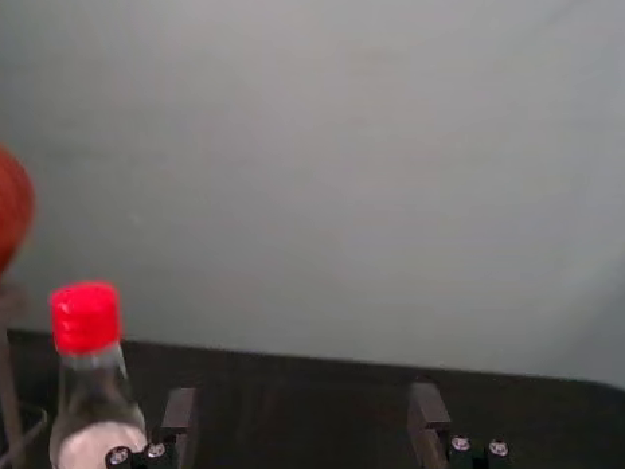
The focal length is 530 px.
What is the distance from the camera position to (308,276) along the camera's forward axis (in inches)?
32.81

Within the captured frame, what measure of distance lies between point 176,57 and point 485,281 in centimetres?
55.9

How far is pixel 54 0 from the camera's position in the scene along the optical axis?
74.0cm

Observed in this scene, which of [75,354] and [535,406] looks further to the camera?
[535,406]

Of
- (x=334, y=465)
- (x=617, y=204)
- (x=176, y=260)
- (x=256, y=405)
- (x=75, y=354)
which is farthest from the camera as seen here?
(x=176, y=260)

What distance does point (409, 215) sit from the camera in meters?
0.783

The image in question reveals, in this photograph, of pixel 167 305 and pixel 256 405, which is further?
pixel 167 305

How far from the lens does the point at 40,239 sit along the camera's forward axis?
86.8 cm

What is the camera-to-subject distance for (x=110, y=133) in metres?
0.795

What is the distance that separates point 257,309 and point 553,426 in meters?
0.511

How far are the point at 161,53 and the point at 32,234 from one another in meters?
0.389

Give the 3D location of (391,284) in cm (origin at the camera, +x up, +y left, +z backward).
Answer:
(-7.5, -11.9, -82.1)

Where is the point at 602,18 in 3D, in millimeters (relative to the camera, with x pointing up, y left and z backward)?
(269, -358, -670)

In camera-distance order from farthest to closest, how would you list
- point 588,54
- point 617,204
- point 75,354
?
point 617,204, point 588,54, point 75,354

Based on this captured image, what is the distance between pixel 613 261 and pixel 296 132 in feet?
1.561

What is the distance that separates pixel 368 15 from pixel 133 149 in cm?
40.1

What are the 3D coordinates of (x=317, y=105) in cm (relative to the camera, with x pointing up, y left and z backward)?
(18.4, -0.7, -74.8)

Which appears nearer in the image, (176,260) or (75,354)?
(75,354)

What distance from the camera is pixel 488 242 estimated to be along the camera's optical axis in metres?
0.782

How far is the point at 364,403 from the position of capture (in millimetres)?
454

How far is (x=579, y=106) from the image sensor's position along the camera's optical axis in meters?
0.708

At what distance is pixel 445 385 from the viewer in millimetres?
476

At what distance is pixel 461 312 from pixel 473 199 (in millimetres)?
176
